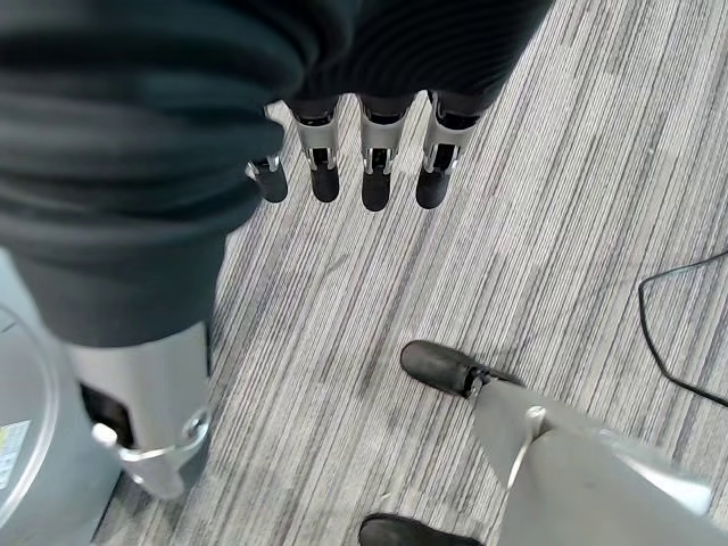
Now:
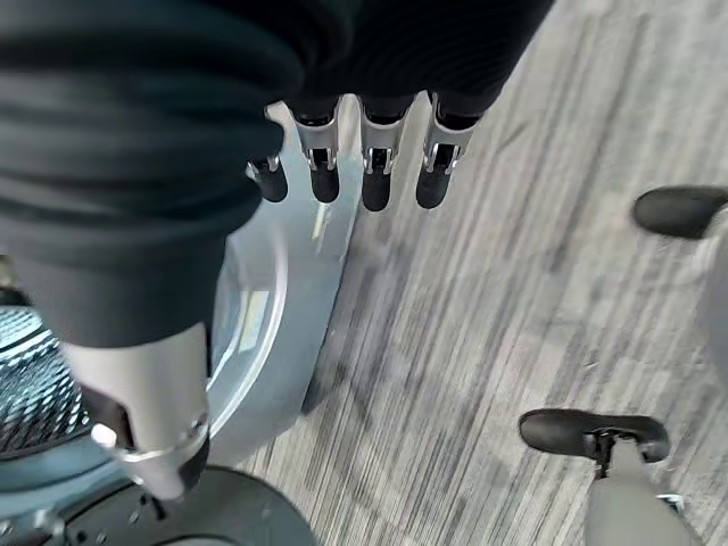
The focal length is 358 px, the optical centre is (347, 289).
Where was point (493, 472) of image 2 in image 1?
out of view
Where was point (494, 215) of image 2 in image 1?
[313, 336]
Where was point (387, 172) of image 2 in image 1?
on the gripper
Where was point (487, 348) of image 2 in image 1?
[297, 471]
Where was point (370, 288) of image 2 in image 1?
hidden
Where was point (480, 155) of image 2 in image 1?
[305, 278]
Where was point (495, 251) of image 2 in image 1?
[311, 372]
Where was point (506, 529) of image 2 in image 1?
out of view
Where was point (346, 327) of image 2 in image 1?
hidden
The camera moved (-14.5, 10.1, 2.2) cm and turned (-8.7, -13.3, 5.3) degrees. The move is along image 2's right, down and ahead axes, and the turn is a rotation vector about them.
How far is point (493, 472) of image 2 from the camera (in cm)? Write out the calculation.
Same point in image 1: out of view, so can't triangulate
Depth ≈ 59.1 cm
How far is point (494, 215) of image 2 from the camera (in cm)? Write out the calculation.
Same point in image 1: (313, 336)
Lens distortion: small
Corrected for the turn = (313, 336) rotated by (8.7, 13.3, -5.3) degrees = (398, 280)
Disparity in x = 398 - 494 = -96 px
Pixels from centre = 398 - 347 = 51 px
Depth = (focal length × move right - pixels from centre × move ahead) / disparity = (358 × (-14.5) - 51 × 2.2) / (-96) = (-5191 - 112.2) / (-96) = -5303.2 / (-96) = 55.2 cm
